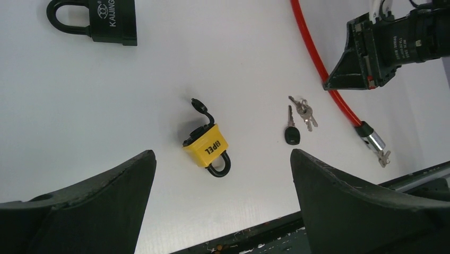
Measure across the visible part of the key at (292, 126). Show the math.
Real size ≈ 5.8 cm
Edge pixels: (292, 108), (292, 144)
Size in the image = 144 - 108 = 36 px
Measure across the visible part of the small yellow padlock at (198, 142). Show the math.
Real size ≈ 4.6 cm
Edge pixels: (185, 150), (219, 131)
Size in the image = √((219 - 185)² + (150 - 131)²) = 39 px
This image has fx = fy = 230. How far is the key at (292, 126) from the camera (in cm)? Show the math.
Depth = focal length · real size / size in the image = 230 · 5.8 / 36 = 37.1 cm
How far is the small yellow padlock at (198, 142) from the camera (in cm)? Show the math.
Depth = focal length · real size / size in the image = 230 · 4.6 / 39 = 27.1 cm
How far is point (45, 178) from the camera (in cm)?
22.4
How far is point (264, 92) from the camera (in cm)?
34.8
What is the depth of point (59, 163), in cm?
23.1
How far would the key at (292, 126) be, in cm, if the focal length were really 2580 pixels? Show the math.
Depth = focal length · real size / size in the image = 2580 · 5.8 / 36 = 415.7 cm
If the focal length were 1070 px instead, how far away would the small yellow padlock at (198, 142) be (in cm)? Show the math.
Depth = focal length · real size / size in the image = 1070 · 4.6 / 39 = 126.2 cm
